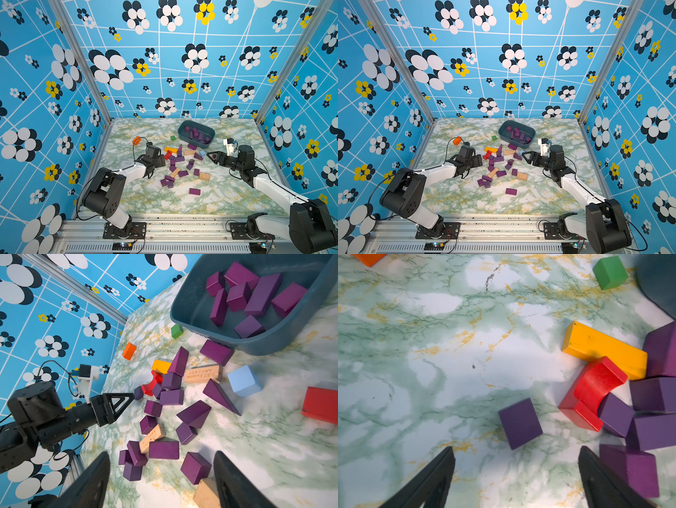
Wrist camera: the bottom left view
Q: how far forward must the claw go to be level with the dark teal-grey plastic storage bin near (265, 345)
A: Approx. 0.116 metres
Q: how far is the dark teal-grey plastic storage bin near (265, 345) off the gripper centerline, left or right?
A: Right by 0.134 metres
